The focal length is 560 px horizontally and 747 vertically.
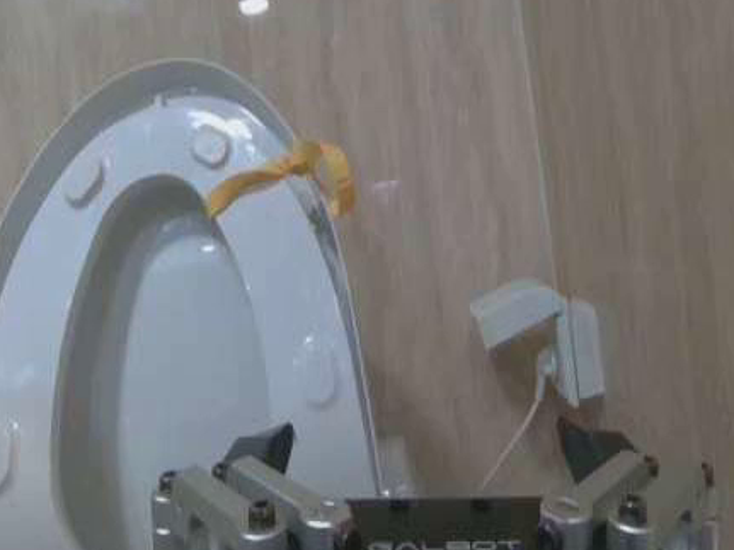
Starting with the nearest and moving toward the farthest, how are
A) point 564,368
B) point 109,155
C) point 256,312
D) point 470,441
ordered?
point 256,312
point 109,155
point 564,368
point 470,441

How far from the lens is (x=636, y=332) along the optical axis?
0.58 metres

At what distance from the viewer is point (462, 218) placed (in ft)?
2.68

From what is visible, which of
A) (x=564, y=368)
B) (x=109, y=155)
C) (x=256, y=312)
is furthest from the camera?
(x=564, y=368)

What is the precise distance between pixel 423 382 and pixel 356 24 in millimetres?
415

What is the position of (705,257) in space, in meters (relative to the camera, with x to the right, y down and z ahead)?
(0.279, -0.011, 0.434)

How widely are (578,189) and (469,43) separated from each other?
10.00 inches

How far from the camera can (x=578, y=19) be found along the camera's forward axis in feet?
2.06

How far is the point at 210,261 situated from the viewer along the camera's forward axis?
1.935 ft

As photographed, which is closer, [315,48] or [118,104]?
[118,104]

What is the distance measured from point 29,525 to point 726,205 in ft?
2.00

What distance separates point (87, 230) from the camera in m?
0.57

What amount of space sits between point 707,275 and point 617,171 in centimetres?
16.6

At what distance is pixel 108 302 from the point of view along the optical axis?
1.907 feet

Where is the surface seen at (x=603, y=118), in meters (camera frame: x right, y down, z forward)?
(0.262, -0.130, 0.592)

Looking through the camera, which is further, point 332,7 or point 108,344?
point 332,7

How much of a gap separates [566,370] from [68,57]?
790 millimetres

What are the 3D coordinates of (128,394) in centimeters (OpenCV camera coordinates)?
(-24.3, 9.1, 58.5)

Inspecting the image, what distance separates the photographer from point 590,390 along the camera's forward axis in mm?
681

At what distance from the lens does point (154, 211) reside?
0.59 metres

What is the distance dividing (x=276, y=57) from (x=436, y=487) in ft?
1.77

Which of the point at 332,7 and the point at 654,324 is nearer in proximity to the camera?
the point at 654,324

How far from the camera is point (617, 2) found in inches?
21.18
